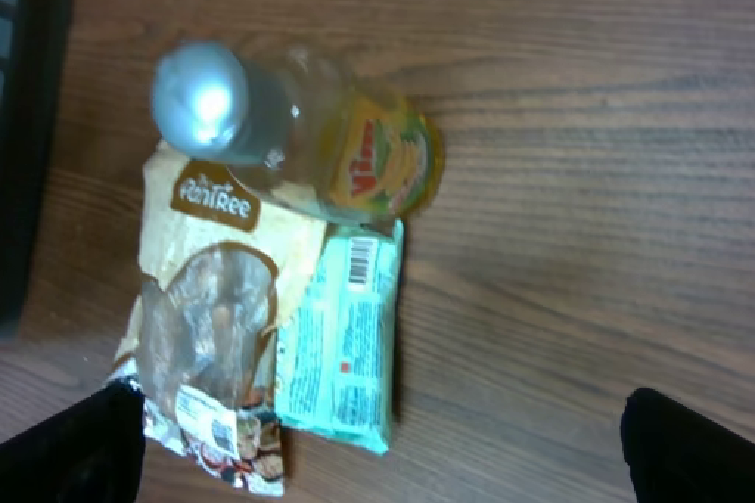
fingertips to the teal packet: 174 millimetres
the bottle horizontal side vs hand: left
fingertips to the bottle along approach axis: 100 millimetres
